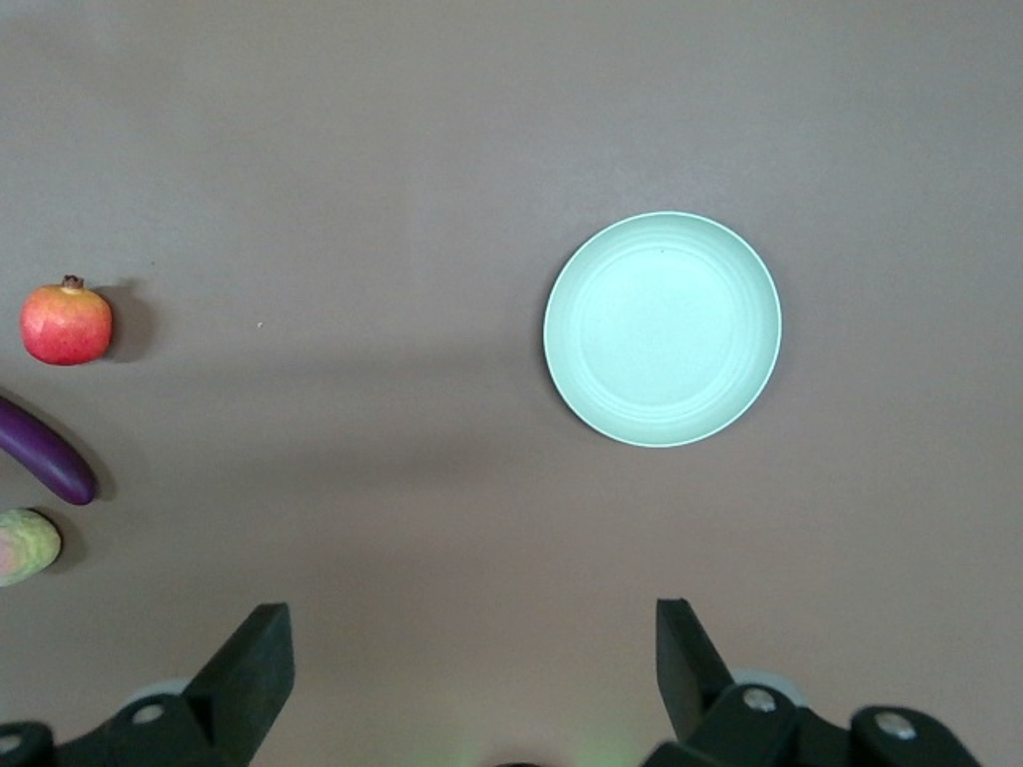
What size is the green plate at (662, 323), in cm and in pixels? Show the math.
Actual span ≈ 22.5 cm
Opposite edges: (577, 414), (747, 245)
Span in the image = √((747 - 577)² + (414 - 245)²) = 240 px
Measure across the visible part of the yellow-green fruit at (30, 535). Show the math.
Actual span ≈ 6.8 cm
Opposite edges: (30, 510), (30, 576)
Span in the image = 576 - 510 = 66 px
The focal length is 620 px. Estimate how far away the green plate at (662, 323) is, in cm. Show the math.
Distance = focal length × actual span / span in the image = 620 × 22.5 / 240 = 58.1 cm
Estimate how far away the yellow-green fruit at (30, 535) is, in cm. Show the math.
Distance = focal length × actual span / span in the image = 620 × 6.8 / 66 = 63.9 cm
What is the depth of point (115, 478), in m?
0.662
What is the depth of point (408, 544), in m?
0.660
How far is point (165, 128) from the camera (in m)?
0.593
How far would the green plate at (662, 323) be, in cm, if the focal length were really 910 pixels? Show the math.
Distance = focal length × actual span / span in the image = 910 × 22.5 / 240 = 85.3 cm
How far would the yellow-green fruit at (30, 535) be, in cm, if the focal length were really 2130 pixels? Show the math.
Distance = focal length × actual span / span in the image = 2130 × 6.8 / 66 = 219.5 cm
